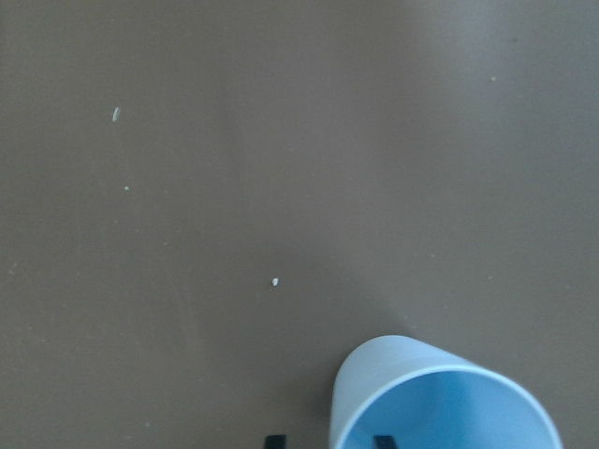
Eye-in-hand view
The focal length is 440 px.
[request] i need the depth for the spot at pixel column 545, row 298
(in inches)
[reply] Approx. 8.7 inches.
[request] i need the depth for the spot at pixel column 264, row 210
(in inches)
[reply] Approx. 8.5 inches.
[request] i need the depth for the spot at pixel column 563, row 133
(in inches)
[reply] Approx. 8.8 inches.
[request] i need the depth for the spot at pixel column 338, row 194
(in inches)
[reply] Approx. 8.6 inches.
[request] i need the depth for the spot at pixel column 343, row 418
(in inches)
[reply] Approx. 6.3 inches.
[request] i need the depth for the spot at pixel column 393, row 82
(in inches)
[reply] Approx. 8.7 inches.
